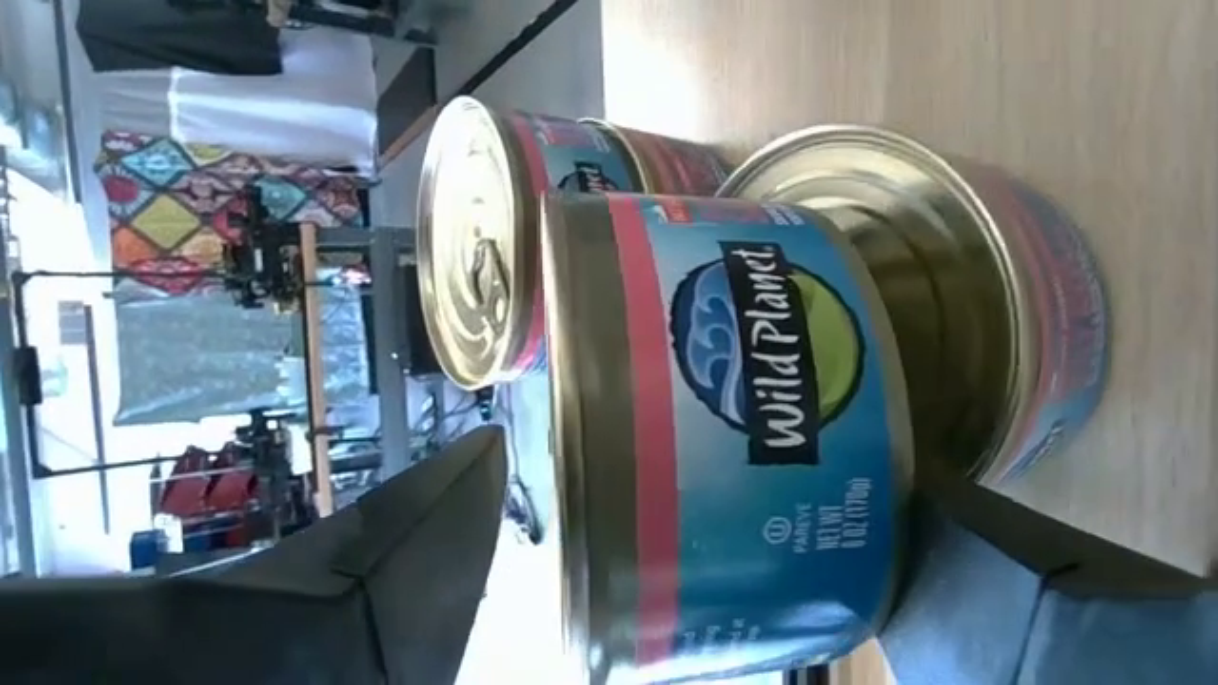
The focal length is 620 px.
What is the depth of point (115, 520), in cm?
360.4
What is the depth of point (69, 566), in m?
3.522
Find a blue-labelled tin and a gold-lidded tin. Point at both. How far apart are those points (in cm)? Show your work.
Blue-labelled tin: pixel (733, 436), depth ≈ 7.9 cm
Gold-lidded tin: pixel (979, 259), depth ≈ 10.5 cm
Difference in the image plane ≈ 5.4 cm
Depth difference = 10.5 − 7.9 = 2.6 cm
Straight-line distance = √(difference in the image plane² + depth difference²) = √(5.4² + 2.6²) = 6.0 cm
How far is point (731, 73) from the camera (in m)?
0.203
